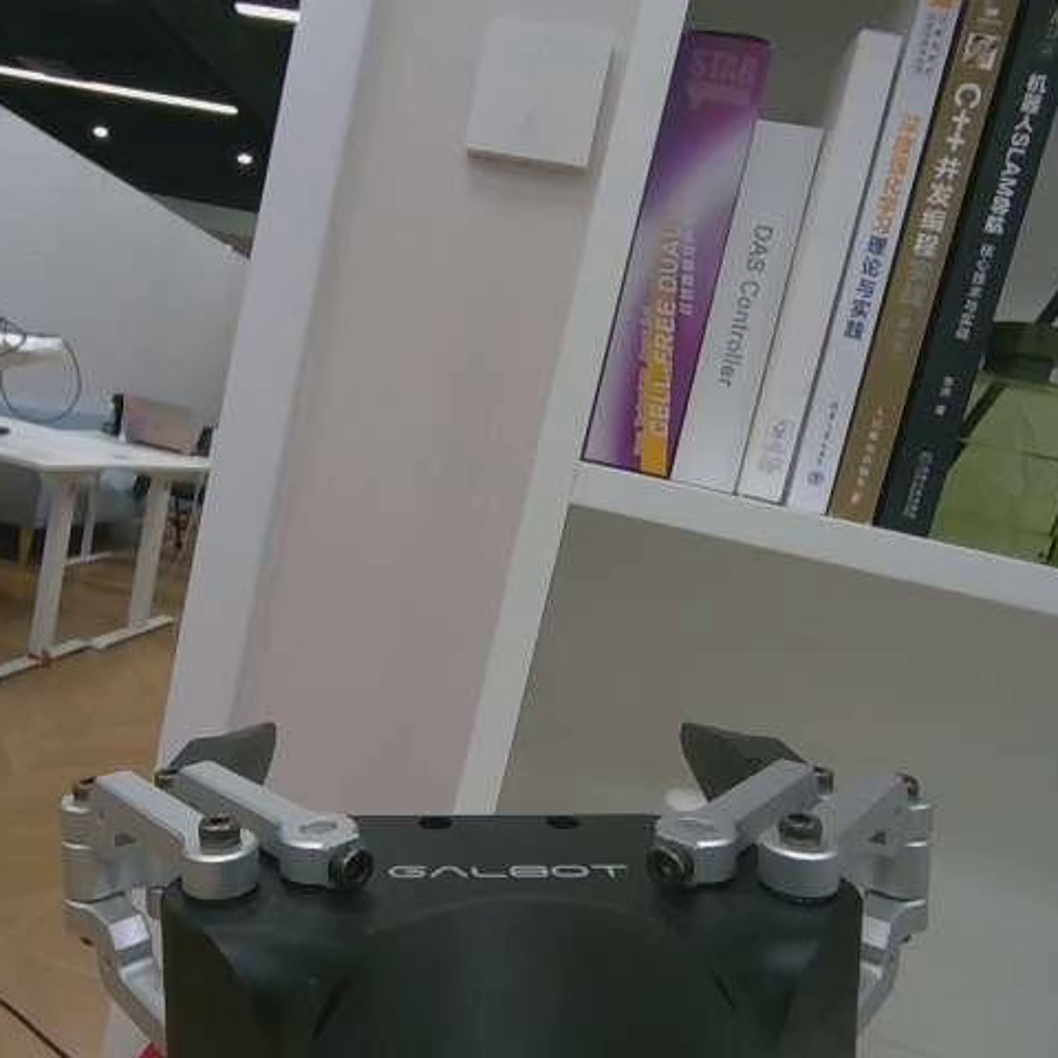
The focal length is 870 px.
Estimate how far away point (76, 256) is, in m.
4.764
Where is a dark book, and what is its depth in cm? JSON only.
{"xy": [1037, 67], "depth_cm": 36.6}
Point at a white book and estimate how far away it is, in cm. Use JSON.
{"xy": [781, 159], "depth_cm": 39.0}
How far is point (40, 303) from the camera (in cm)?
455.5
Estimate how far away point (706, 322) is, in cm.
40.3
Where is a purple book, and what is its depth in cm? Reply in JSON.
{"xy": [719, 78], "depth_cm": 39.2}
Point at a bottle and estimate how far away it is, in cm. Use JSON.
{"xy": [1037, 435], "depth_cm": 43.3}
